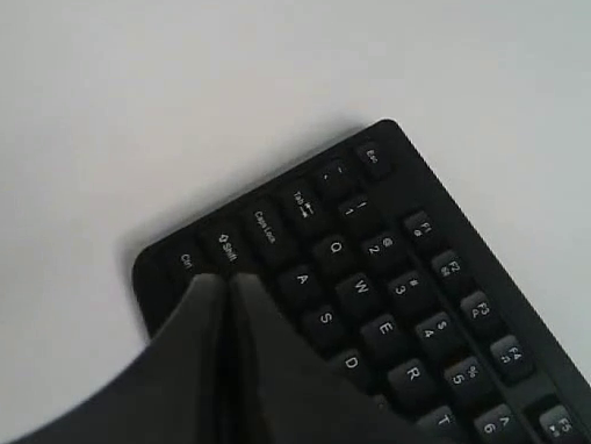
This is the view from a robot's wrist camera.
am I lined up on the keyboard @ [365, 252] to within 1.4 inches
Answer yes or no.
No.
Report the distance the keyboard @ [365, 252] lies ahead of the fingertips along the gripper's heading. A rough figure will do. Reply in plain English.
The approach-axis offset between the TCP and the keyboard @ [365, 252] is 5 inches.
